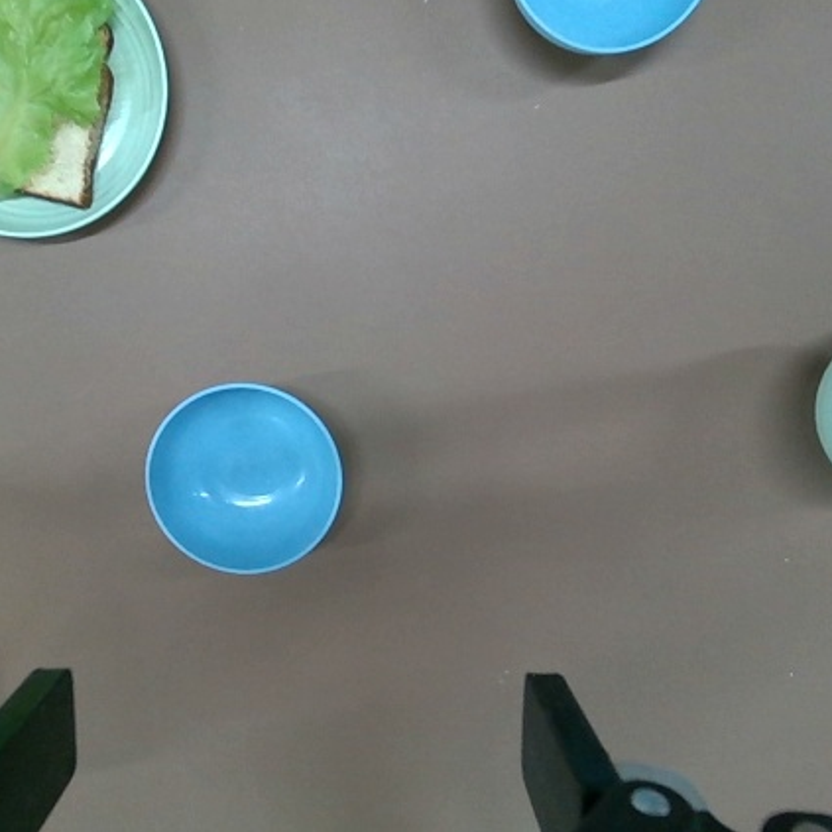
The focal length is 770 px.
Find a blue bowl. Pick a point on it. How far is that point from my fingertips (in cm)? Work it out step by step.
Where the fingertips would meet: at (302, 690), depth ≈ 16.4 cm
Blue bowl: at (246, 476), depth ≈ 56.7 cm
Ahead = object depth − fingertip depth = 56.7 − 16.4 = 40.3 cm
Right of the fingertips ≈ -6.6 cm
Down from the fingertips ≈ -0.7 cm
Total distance = √(ahead² + right² + down²) = √(40.3² + (-6.6)² + (-0.7)²) = 40.8 cm
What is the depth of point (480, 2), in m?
0.521
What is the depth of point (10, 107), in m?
0.494
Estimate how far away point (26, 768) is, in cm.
12.8
